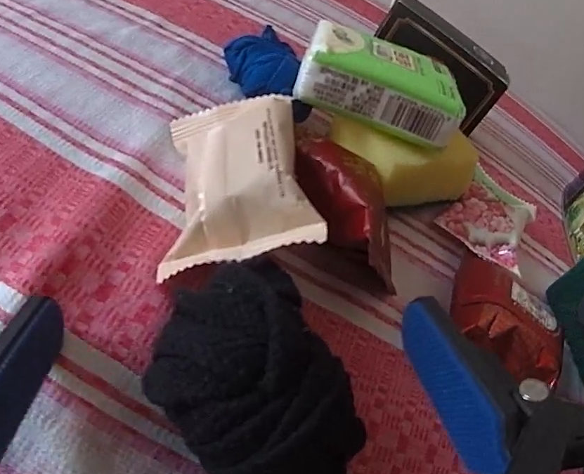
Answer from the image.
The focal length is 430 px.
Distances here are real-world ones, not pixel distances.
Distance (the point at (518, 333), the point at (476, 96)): 0.152 meters
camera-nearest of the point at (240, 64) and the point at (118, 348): the point at (118, 348)
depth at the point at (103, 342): 0.116 meters
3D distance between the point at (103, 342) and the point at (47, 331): 0.022 meters
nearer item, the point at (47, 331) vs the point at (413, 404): the point at (47, 331)
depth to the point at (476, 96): 0.239 meters
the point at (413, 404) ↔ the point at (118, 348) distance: 0.105 meters
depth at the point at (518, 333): 0.150 meters
